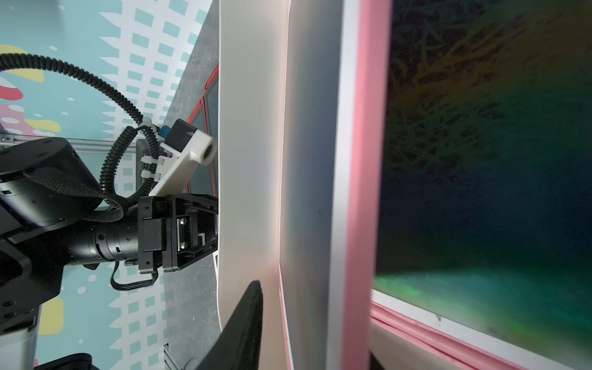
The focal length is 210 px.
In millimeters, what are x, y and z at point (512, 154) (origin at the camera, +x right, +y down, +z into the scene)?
(109, -11, 102)

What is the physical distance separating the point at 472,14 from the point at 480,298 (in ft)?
0.469

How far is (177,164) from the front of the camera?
0.234m

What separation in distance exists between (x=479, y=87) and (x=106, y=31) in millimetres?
640

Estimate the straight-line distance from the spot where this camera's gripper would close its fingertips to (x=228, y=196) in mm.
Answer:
105

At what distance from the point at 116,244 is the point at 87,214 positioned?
4.1 cm

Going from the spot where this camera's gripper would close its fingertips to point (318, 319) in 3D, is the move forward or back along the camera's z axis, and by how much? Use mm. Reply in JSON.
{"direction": "back", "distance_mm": 25}

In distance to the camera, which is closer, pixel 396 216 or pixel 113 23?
pixel 396 216

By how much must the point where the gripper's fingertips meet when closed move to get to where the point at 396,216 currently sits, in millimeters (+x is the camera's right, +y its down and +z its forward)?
(72, -27, 47)

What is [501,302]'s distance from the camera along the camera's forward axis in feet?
0.344

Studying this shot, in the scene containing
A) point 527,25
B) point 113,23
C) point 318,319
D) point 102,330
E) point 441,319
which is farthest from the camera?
point 102,330

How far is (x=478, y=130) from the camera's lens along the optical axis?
0.363ft

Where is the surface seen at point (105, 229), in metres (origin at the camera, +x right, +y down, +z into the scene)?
(-0.189, 0.048, 0.211)

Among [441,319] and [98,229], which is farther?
[98,229]

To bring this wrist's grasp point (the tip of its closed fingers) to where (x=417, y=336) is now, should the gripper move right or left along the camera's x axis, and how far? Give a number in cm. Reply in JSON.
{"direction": "right", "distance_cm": 8.1}

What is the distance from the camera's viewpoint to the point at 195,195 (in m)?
0.236

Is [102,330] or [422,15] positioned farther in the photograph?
[102,330]

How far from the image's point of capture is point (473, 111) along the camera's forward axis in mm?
112

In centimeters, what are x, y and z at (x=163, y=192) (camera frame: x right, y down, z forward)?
(-14.2, 1.3, 23.0)

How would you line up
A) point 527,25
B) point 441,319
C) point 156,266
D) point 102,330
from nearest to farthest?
point 527,25, point 441,319, point 156,266, point 102,330

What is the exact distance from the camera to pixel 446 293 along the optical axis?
0.122 metres

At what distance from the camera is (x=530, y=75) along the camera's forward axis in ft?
0.318

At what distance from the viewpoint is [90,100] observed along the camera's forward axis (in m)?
0.604

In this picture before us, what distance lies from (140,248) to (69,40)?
1.728 feet

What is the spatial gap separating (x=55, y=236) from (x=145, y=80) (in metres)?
0.507

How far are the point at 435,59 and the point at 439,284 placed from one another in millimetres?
127

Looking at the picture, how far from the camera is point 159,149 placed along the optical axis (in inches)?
9.37
